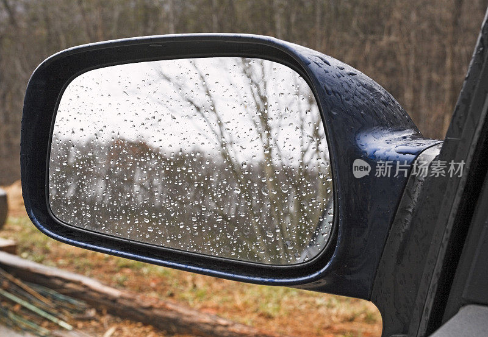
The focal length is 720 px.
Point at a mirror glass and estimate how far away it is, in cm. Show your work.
Position in the image: (194, 157)
Opposite edges: (53, 135), (331, 179)
Size in the image = √((331 - 53)² + (179 - 135)²) = 281 px
True size ≈ 18.8 cm
Distance = focal length · true size / size in the image = 720 · 18.8 / 281 = 48.2 cm
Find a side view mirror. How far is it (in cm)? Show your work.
Position in the image: (219, 159)
Opposite edges: (24, 128), (405, 183)
Size in the image = √((405 - 24)² + (183 - 128)²) = 385 px
True size ≈ 25.0 cm
Distance = focal length · true size / size in the image = 720 · 25.0 / 385 = 46.8 cm
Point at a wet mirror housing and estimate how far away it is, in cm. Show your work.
Position in the image: (347, 138)
Opposite edges: (24, 116), (405, 183)
Size in the image = √((405 - 24)² + (183 - 116)²) = 387 px
True size ≈ 21.4 cm
Distance = focal length · true size / size in the image = 720 · 21.4 / 387 = 39.8 cm
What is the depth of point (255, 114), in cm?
45.9
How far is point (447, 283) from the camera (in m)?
0.344
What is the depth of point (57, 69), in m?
0.525
